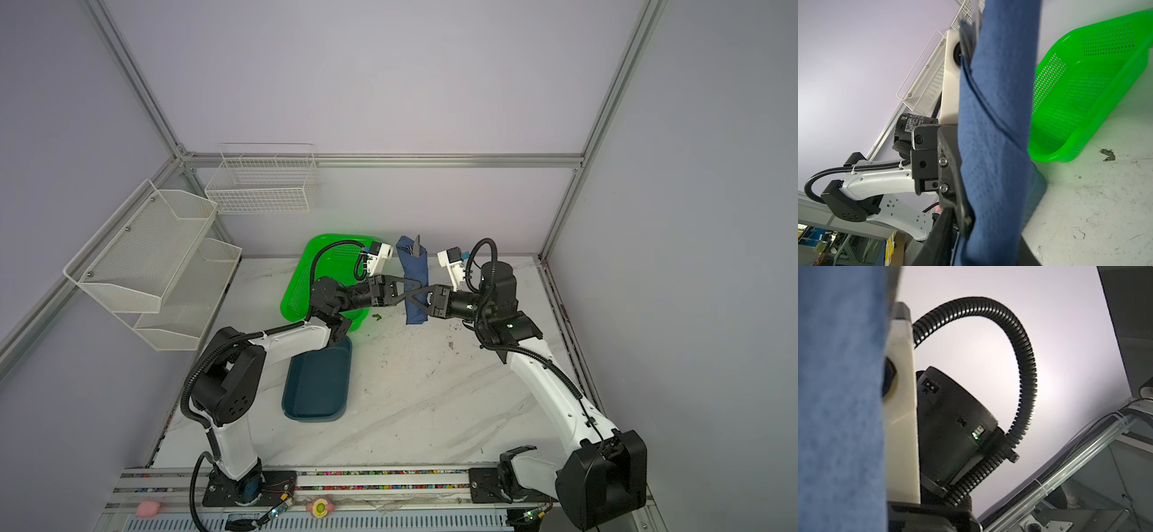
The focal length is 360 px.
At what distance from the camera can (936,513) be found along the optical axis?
0.165 meters

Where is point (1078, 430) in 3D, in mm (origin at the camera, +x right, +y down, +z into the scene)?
(203, 68, 919)

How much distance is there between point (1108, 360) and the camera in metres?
0.900

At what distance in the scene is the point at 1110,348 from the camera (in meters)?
0.892

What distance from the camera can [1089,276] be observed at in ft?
2.649

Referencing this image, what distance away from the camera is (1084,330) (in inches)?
32.97

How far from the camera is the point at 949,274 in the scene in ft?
2.117

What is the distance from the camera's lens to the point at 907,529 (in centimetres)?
13.8

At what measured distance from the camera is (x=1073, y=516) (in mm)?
872

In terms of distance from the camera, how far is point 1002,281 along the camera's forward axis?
0.706m

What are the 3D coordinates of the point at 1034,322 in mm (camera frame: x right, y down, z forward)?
(96, -133, 767)

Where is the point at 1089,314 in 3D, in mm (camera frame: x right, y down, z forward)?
(197, -150, 833)
